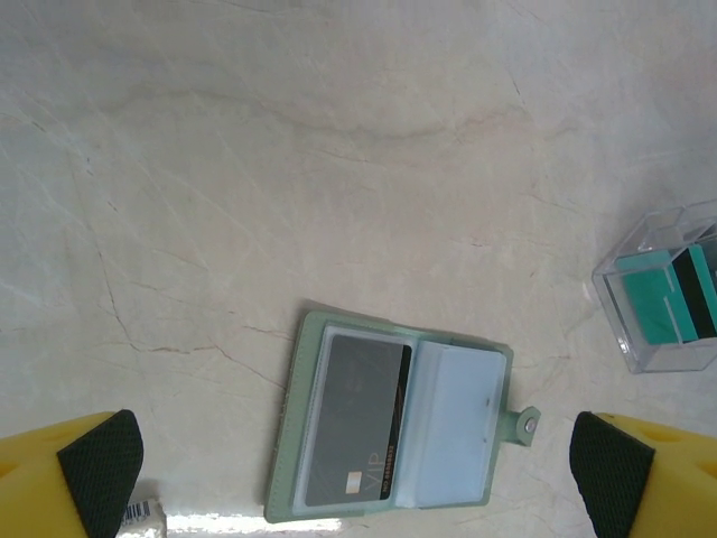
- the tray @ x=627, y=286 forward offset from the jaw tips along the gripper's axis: 24.6 cm
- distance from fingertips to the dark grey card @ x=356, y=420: 14.6 cm
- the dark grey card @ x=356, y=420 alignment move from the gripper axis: 0.2 cm right; 10.0 cm down
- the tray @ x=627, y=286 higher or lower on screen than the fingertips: Higher
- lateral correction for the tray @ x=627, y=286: Right
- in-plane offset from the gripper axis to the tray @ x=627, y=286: 22.5 cm right; 9.6 cm down
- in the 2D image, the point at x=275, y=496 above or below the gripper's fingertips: Below
